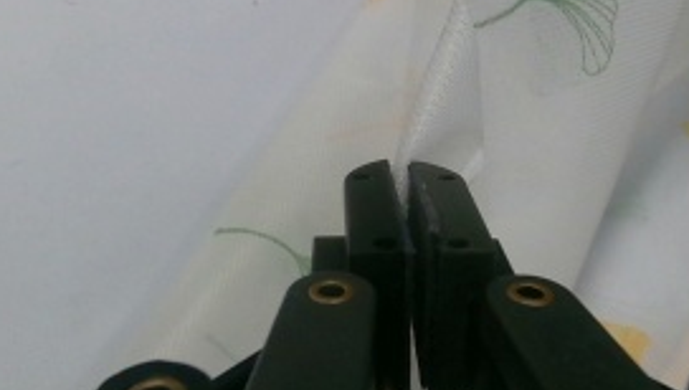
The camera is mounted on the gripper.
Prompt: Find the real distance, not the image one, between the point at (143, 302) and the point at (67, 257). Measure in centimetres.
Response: 3.9 cm.

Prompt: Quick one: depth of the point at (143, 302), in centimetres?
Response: 19.7 cm.

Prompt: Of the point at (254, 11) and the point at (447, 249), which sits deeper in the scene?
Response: The point at (254, 11).

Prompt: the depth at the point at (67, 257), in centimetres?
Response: 21.0 cm.

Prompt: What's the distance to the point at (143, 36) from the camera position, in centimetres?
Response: 28.4 cm.

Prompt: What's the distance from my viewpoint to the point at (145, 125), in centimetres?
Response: 24.7 cm.

